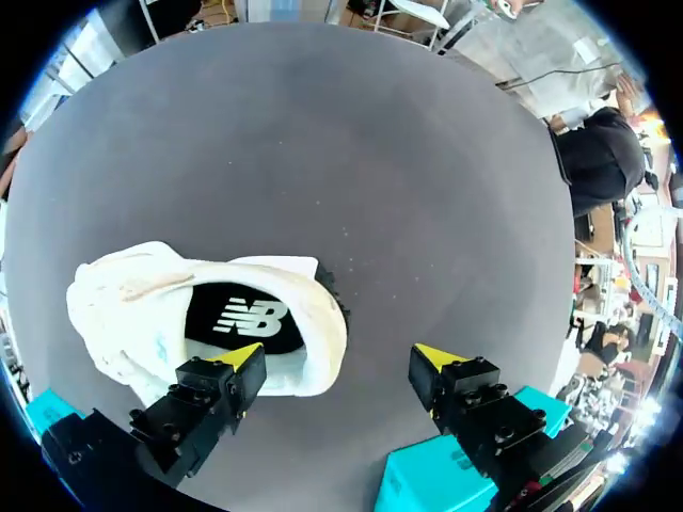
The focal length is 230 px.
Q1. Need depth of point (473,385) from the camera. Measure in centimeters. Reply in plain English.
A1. The z-distance from the camera to point (473,385) is 6.2 cm.

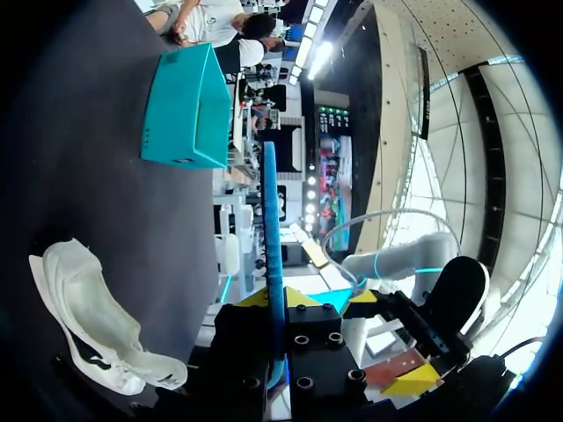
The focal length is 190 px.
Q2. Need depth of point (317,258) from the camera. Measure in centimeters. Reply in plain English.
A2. The z-distance from the camera to point (317,258) is 570.8 cm.

